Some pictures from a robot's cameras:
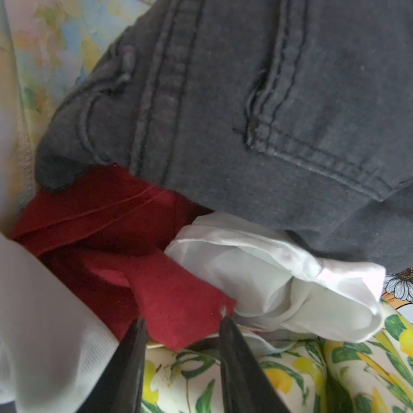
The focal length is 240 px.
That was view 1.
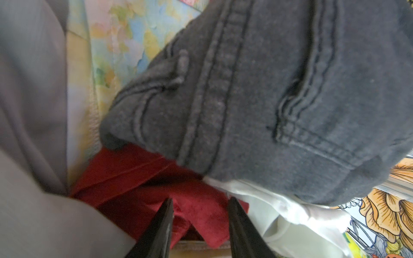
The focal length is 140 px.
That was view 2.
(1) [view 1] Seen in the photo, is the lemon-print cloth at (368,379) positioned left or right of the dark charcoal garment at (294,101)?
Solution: right
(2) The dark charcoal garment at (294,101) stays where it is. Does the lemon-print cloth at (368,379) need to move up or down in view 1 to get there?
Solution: up
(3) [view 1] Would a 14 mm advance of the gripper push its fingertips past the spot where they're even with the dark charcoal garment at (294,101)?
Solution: nope
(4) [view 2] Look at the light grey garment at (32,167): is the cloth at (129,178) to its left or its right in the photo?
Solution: right
